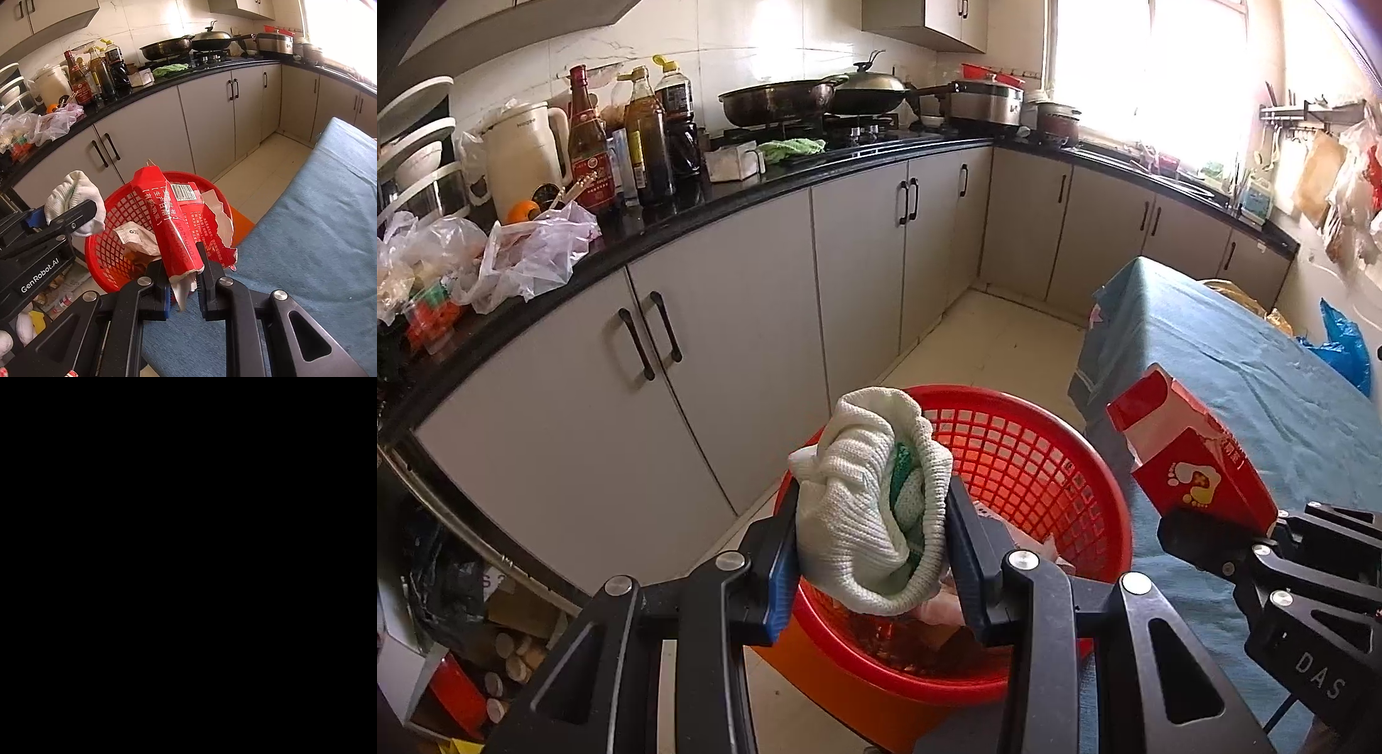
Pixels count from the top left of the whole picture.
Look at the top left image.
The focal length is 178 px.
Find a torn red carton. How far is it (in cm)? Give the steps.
Position in the image: (176, 223)
Edges: (156, 241), (189, 228)
Span in the image = √((189 − 156)² + (241 − 228)²) = 35 px
Real span ≈ 1.8 cm
Distance from the camera = focal length × real span ÷ span in the image = 178 × 1.8 ÷ 35 = 9.2 cm
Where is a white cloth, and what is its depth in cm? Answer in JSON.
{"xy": [77, 197], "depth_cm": 14.8}
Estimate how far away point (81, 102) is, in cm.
57.3
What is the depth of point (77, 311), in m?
0.054
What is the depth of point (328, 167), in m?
0.237
